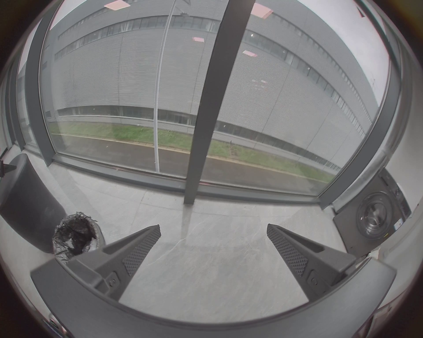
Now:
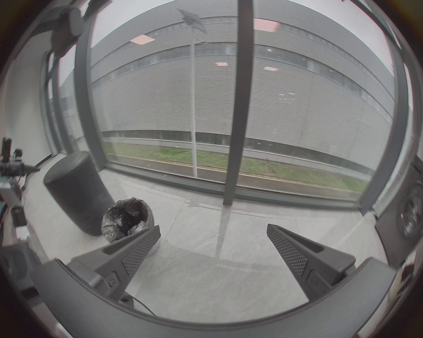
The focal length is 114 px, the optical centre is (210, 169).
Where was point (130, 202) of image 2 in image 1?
[75, 219]
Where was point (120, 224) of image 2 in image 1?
[71, 246]
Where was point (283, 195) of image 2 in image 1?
[248, 191]
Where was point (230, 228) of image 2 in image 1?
[192, 231]
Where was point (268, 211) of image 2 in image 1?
[232, 208]
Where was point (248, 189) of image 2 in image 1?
[211, 185]
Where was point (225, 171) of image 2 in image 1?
[185, 165]
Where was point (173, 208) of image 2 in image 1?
[128, 212]
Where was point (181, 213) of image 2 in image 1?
[137, 217]
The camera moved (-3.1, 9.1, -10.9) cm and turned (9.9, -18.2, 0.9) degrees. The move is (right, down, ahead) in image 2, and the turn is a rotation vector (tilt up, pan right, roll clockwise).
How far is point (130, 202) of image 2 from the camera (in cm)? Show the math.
Match in image 1: (75, 219)
Lens distortion: too large to triangulate
Depth ≈ 45.9 cm
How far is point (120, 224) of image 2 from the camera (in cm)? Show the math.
Match in image 1: (71, 246)
Lens distortion: too large to triangulate
Depth ≈ 40.2 cm
